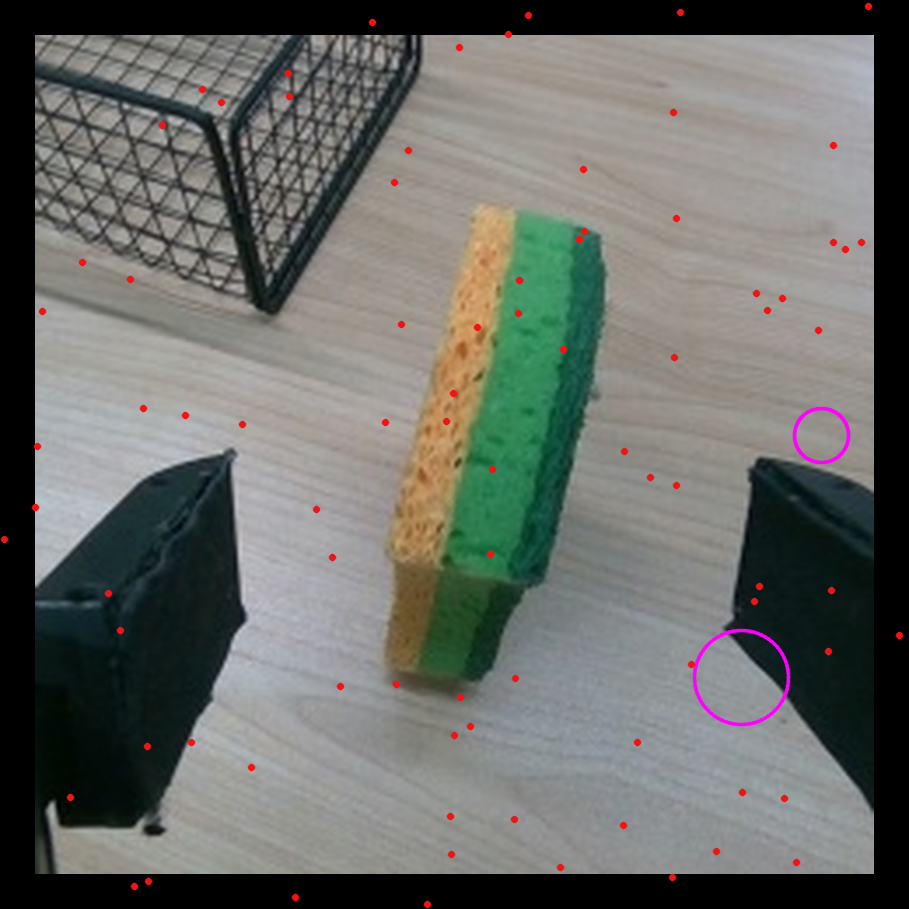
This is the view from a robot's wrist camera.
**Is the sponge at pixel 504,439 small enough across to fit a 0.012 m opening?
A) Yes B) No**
B)

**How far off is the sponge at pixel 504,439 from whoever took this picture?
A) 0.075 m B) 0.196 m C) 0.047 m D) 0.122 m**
D)

